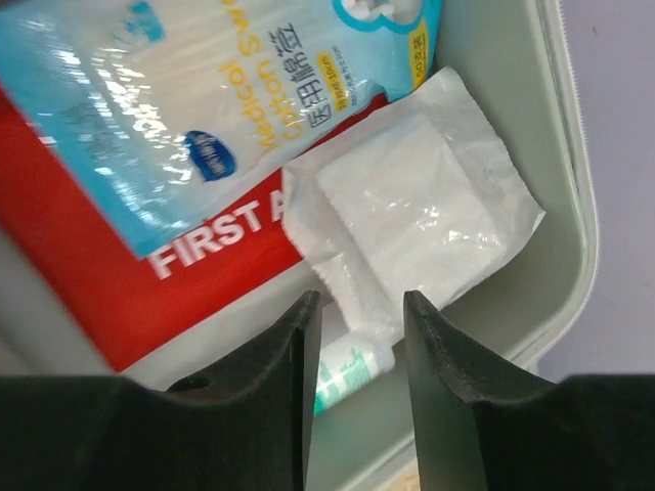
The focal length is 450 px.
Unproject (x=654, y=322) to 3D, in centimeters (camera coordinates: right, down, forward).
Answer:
(21.3, 5.0, 26.9)

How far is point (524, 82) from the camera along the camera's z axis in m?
0.187

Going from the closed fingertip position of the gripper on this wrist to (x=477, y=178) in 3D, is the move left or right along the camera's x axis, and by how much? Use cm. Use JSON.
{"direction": "right", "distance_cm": 5.8}

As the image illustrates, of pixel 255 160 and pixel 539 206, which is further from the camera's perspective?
pixel 539 206

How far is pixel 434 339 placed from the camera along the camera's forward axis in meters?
0.098

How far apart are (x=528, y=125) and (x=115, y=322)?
20.0 cm

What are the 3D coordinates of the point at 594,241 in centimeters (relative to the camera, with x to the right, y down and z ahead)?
(12.9, -0.2, 20.4)

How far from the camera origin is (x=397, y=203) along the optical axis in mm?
190

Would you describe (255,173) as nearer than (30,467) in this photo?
No

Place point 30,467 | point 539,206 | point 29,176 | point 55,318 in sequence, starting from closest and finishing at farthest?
point 30,467 → point 29,176 → point 55,318 → point 539,206

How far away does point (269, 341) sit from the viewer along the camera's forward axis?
0.327 ft

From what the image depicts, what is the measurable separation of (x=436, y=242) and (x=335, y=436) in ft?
0.333

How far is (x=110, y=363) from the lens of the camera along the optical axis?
0.198 m

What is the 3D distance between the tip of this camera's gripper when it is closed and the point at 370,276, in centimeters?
4.4

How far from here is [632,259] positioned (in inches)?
10.66

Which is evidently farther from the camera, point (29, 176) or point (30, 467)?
point (29, 176)

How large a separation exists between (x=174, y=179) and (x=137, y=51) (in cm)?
4.6

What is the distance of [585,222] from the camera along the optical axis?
0.662 feet

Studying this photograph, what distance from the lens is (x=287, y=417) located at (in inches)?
3.35

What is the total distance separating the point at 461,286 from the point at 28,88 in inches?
7.18

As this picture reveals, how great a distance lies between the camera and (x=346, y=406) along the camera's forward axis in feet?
0.719

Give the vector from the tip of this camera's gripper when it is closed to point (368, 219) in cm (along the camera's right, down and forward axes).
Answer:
(0.6, -2.9, 3.9)

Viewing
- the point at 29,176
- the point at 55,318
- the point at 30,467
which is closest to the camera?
the point at 30,467

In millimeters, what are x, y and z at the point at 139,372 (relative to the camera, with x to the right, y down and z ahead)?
(-85, 58, 210)

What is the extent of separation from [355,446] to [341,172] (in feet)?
0.398

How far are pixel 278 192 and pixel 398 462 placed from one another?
12.8cm

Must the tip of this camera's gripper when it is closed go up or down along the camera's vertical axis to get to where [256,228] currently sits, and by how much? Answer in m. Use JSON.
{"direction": "up", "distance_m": 0.025}
